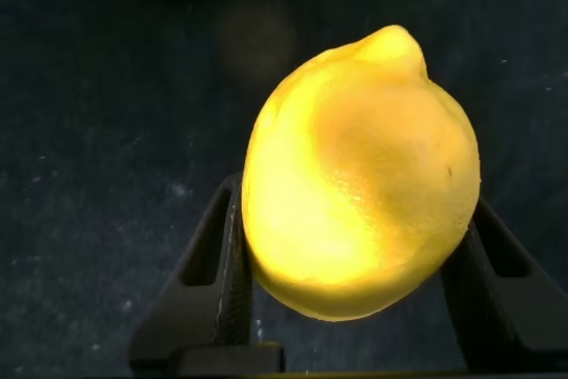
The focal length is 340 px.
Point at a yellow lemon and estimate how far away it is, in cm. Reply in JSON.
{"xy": [361, 167], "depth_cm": 7.3}
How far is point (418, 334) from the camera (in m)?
0.17
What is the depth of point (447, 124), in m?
0.08
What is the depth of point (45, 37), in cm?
11.5
